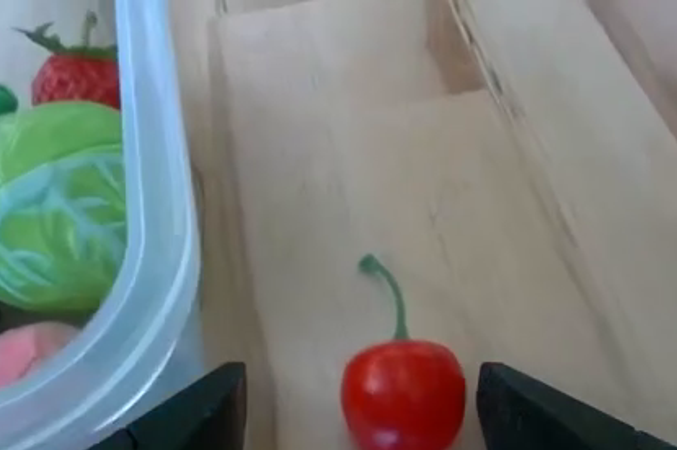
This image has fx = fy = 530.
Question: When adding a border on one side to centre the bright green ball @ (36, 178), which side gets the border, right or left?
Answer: left

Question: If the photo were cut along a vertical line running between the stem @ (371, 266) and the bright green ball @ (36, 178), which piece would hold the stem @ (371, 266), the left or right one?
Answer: right

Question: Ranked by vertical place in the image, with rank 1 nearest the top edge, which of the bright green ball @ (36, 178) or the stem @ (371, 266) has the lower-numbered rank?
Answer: the bright green ball

